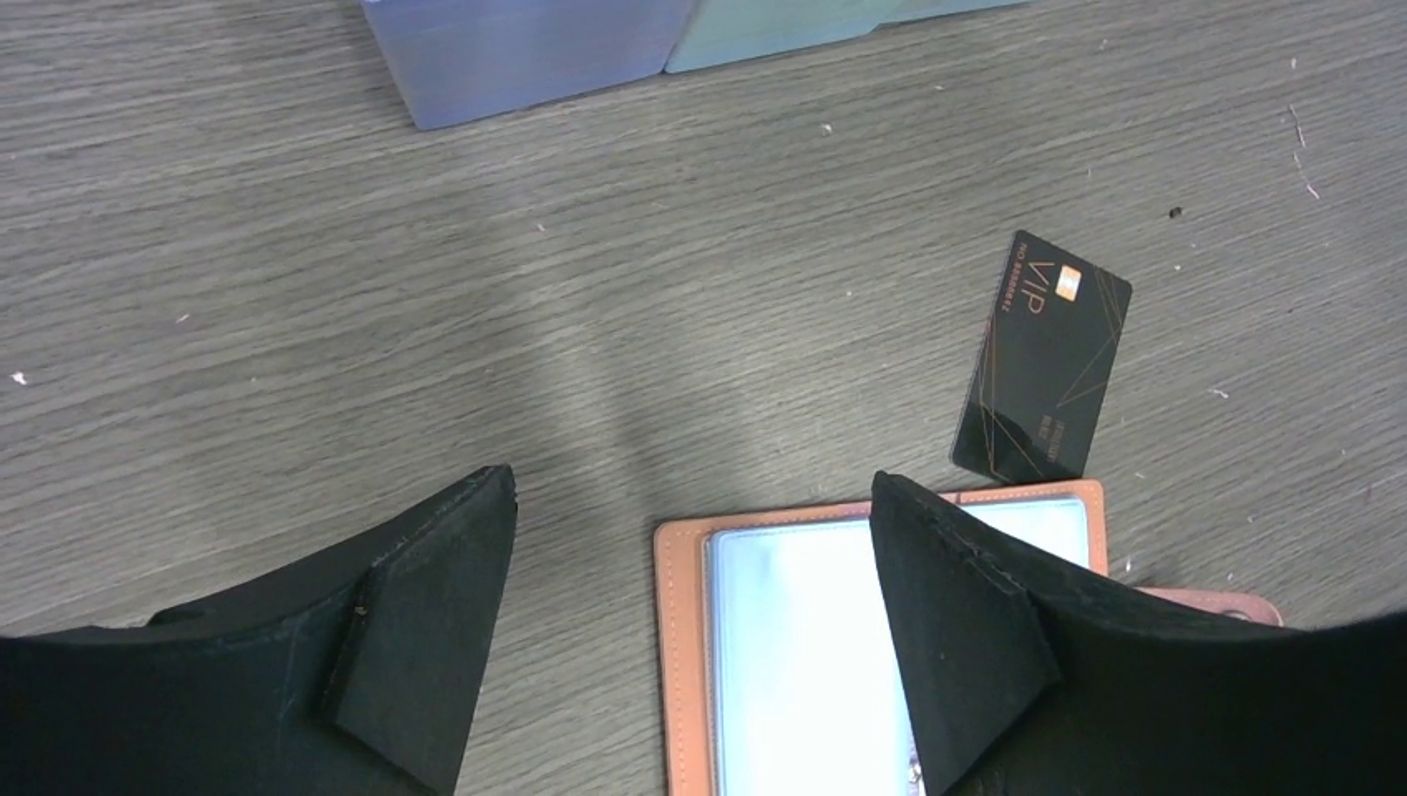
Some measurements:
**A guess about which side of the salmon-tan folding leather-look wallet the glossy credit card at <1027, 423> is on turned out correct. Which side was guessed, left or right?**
Right

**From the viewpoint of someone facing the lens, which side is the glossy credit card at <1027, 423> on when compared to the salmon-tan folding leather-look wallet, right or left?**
Left

